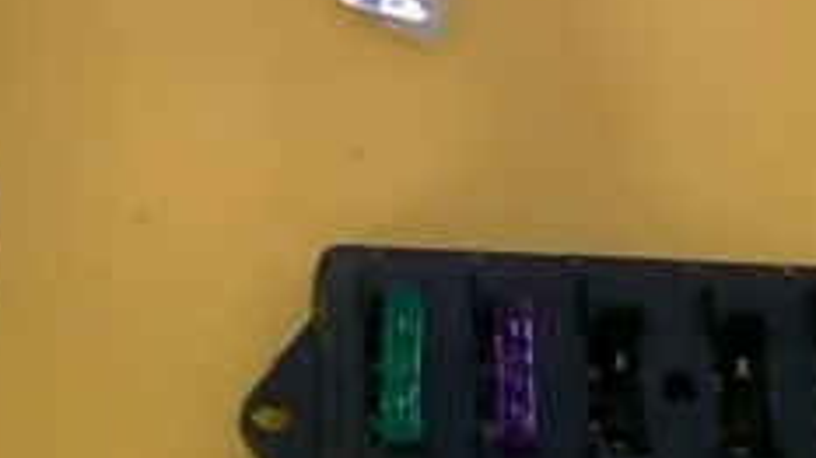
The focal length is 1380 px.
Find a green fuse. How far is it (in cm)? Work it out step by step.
Location: (400, 368)
Endpoints: (402, 291), (402, 445)
Span in the image = 445 − 291 = 154 px
Actual span ≈ 2.1 cm
Distance = focal length × actual span ÷ span in the image = 1380 × 2.1 ÷ 154 = 18.8 cm
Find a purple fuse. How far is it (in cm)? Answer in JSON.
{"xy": [513, 368], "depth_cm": 18.3}
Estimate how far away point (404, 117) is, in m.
0.229
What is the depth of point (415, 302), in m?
0.188
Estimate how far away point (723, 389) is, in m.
0.185
